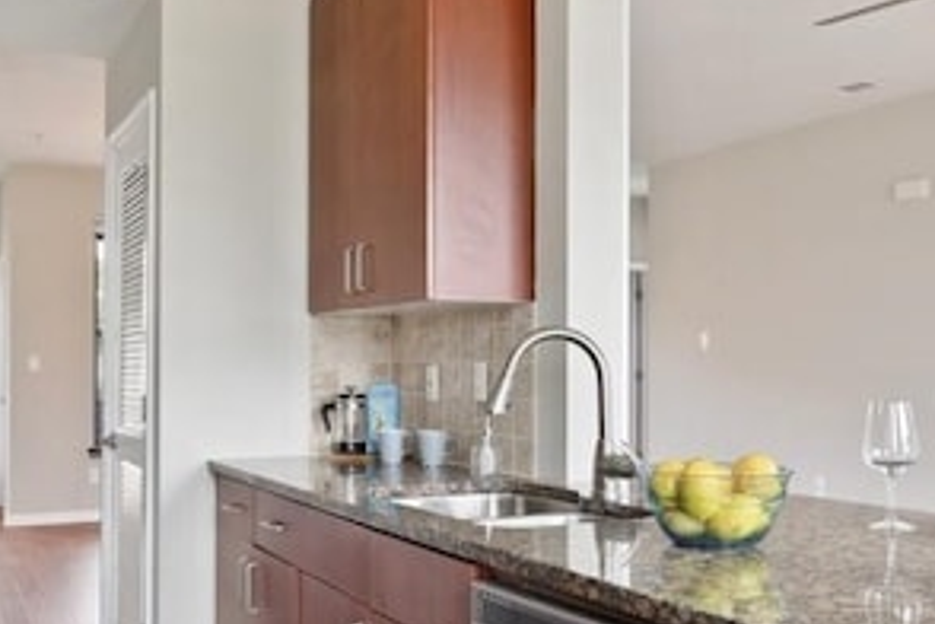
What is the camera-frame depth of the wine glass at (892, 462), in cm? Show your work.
Edge pixels: (890, 397), (890, 533)
Actual size parallel to the image plane: about 22.6 cm
Size in pixels = 533 - 397 = 136 px
Focal length: about 1040 px
Distance = focal length * actual size / size in pixels = 1040 * 22.6 / 136 = 172.8 cm
